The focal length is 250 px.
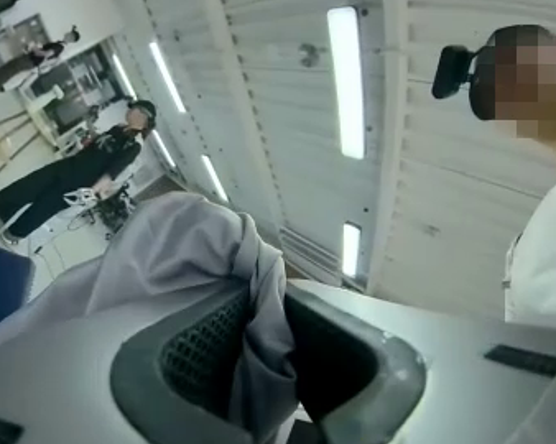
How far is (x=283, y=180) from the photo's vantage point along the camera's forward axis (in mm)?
3871

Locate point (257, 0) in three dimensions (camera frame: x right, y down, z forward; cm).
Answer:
(-16.6, -209.5, 177.1)

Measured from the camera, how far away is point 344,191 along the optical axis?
3.078 meters

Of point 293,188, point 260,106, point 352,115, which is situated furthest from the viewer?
point 293,188

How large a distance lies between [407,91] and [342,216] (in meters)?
2.045

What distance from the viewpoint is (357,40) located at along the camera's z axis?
1273 millimetres

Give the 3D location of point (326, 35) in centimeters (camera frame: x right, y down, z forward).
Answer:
(44.6, -154.0, 169.7)

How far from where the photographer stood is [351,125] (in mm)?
1833

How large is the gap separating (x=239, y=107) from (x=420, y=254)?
2.959m

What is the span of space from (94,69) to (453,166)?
644.3 cm

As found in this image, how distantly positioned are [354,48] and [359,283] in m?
3.697

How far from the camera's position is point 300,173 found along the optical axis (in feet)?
11.356

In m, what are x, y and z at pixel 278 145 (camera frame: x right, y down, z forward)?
(0.020, -1.049, 3.321)

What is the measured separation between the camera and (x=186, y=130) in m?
4.626

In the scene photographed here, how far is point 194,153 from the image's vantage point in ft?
16.030

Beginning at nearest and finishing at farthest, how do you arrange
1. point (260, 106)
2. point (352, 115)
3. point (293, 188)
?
point (352, 115), point (260, 106), point (293, 188)

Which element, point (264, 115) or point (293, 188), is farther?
point (293, 188)

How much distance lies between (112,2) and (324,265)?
640.3 centimetres

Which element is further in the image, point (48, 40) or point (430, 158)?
point (48, 40)

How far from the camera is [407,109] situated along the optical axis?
5.821 feet

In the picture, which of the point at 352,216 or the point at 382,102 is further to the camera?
the point at 352,216

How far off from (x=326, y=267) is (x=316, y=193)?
1.624m

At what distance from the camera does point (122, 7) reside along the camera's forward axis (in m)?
2.999
